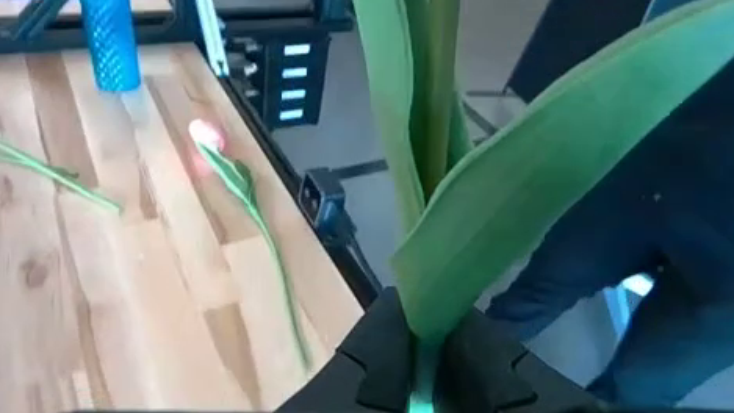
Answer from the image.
Find the depth of the point at column 171, row 121. Answer: 64.0 cm
Kindly provide the distance between the point at column 235, row 208 and the point at column 367, row 155. Answer: 162.0 cm
distance from camera to the point at column 471, row 271? Answer: 7.9 cm
What's the z-distance of the point at column 367, row 155 from the camera? Answer: 214.3 cm
How much extra depth does the point at column 157, row 368 have over the point at column 493, row 393? Answer: 33.4 cm
From where this photo was taken, how far away is the point at column 235, row 208? Answer: 54.3 cm
How far is the point at column 418, row 68 from the point at column 157, row 368? Answer: 38.7 cm
Let me know the depth of the point at column 418, row 68. Answer: 8.4 cm
